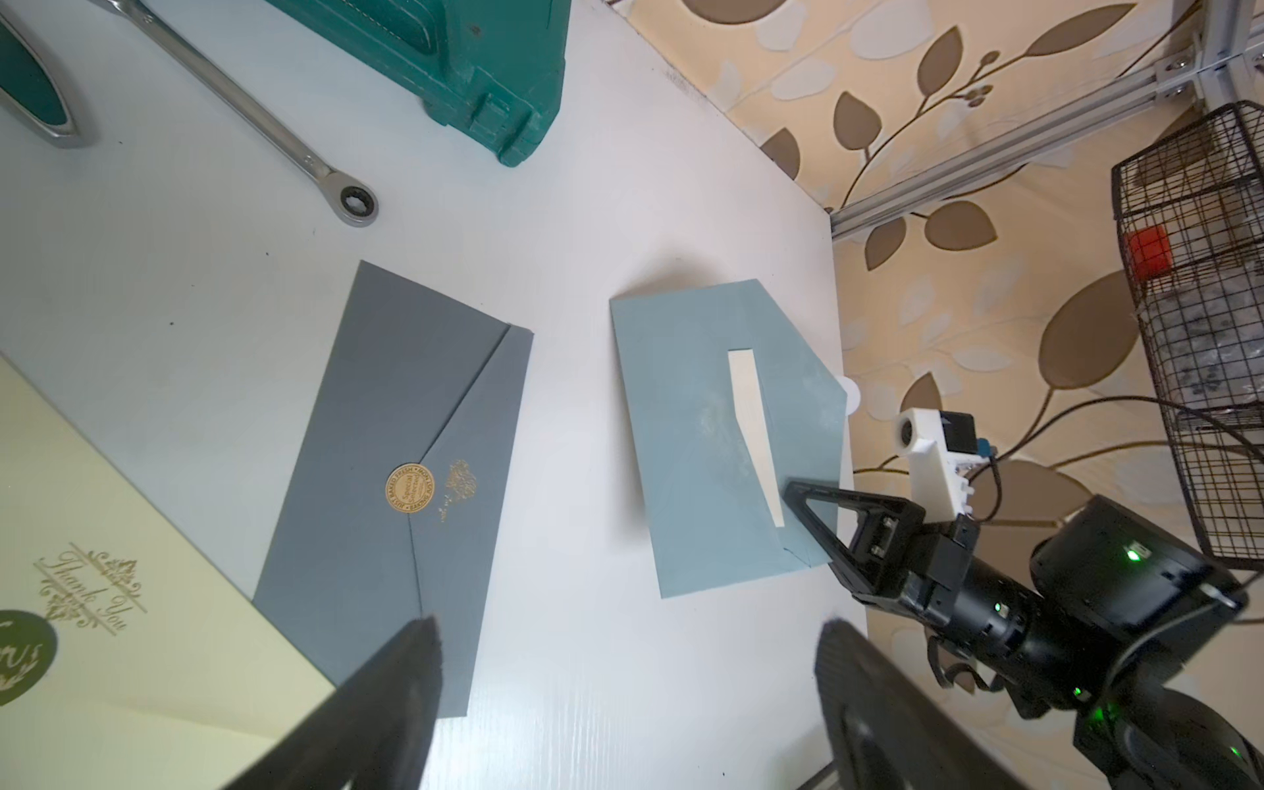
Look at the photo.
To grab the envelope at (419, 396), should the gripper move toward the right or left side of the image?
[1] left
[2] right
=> [1] left
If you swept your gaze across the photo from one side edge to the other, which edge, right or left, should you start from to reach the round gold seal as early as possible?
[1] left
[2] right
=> [1] left
